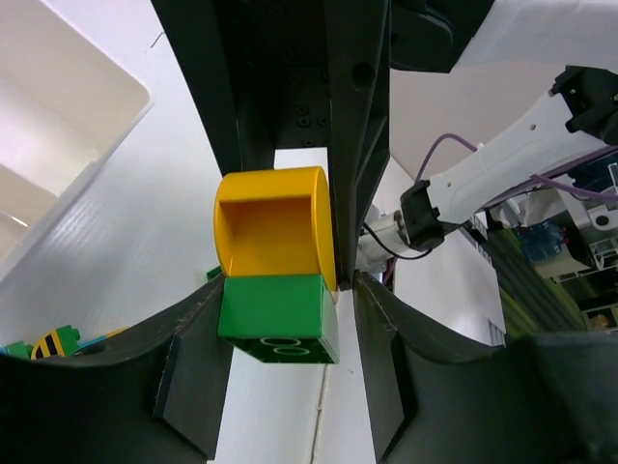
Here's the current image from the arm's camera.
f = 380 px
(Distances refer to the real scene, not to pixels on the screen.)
| est. distance point (115, 122) to point (383, 74) | 11.3 inches |
| farther from camera (point (541, 402) vs point (129, 412)) | point (129, 412) |
| range to point (14, 320) | 10.7 inches |
| distance point (541, 402) to point (292, 61) | 6.0 inches |
| straight-line distance point (14, 320) to point (129, 412) | 11.1 inches |
| farther of point (329, 381) and point (292, 61) | point (329, 381) |
| depth at point (115, 122) | 13.6 inches |
